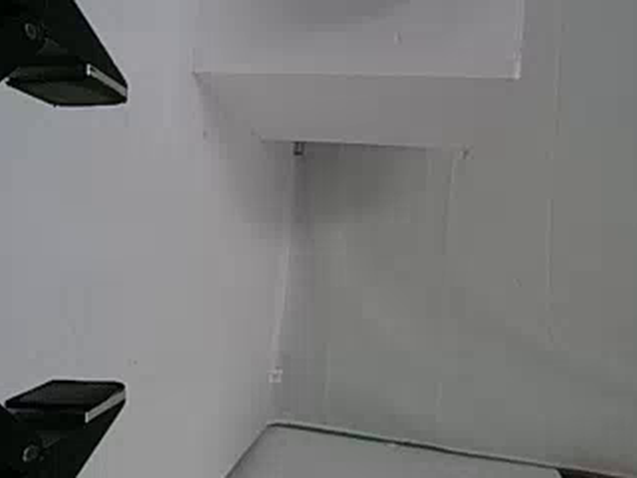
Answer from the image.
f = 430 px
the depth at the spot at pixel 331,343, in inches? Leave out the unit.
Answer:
41.3
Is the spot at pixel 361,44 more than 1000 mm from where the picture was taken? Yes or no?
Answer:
no
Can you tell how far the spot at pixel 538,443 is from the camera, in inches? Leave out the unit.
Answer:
37.9
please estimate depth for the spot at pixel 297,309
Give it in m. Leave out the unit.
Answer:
1.068
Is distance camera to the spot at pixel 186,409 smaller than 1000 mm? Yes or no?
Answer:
yes
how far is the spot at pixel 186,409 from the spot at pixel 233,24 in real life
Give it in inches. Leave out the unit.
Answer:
21.0
